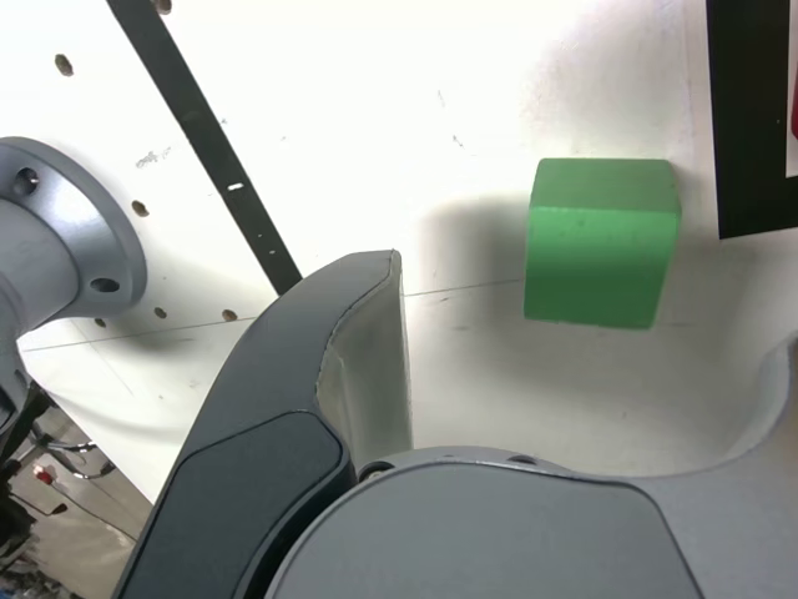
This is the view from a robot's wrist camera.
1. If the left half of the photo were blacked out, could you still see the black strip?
No
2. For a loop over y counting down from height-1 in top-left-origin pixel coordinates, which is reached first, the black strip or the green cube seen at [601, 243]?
The green cube
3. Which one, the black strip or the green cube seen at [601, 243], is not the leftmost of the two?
The green cube
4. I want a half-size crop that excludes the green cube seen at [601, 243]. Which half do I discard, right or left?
Right
